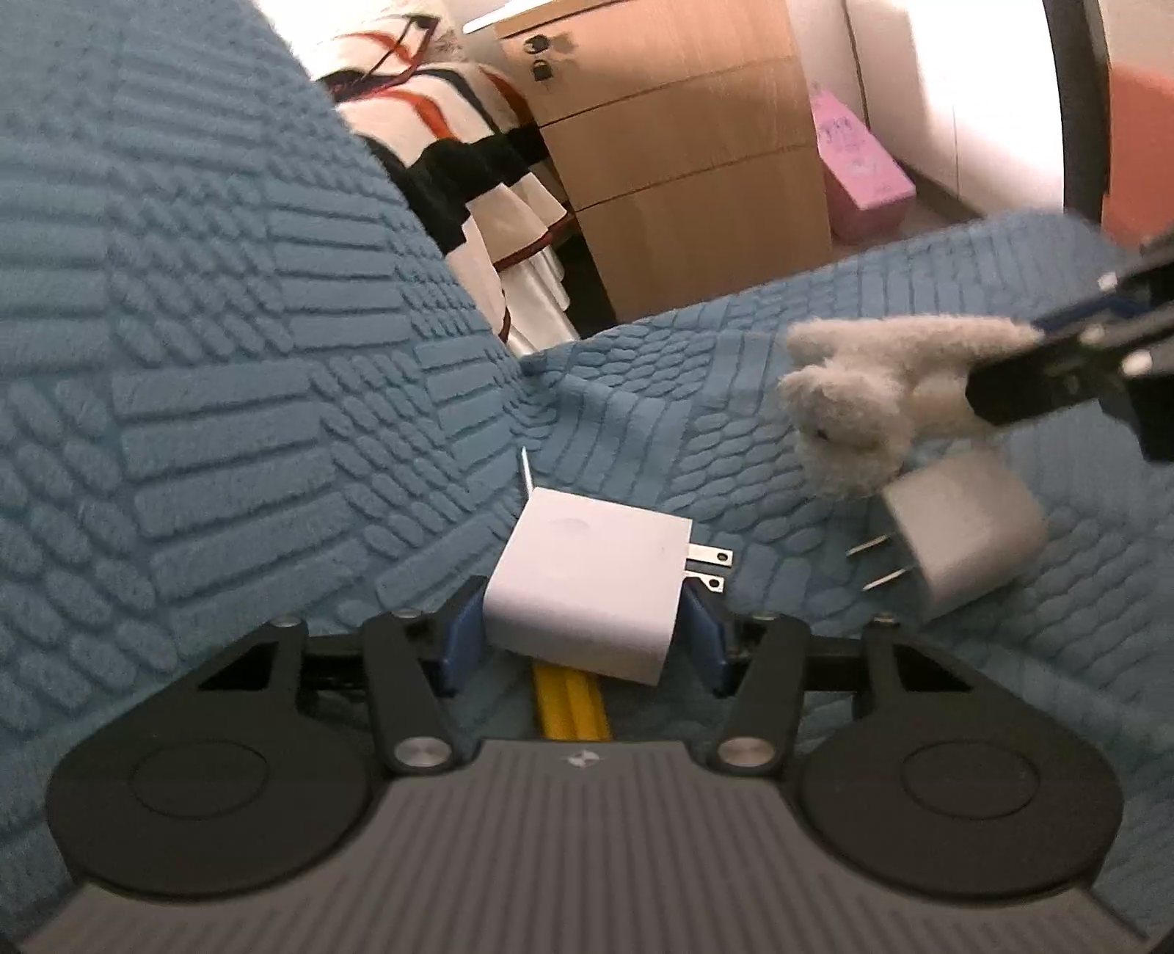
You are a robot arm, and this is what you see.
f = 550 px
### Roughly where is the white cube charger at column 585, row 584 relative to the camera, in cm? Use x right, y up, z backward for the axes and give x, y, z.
(-0.2, -3.0, -12.7)

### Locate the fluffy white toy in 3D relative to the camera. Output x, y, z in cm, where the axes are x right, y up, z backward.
(7.5, 1.8, -12.9)

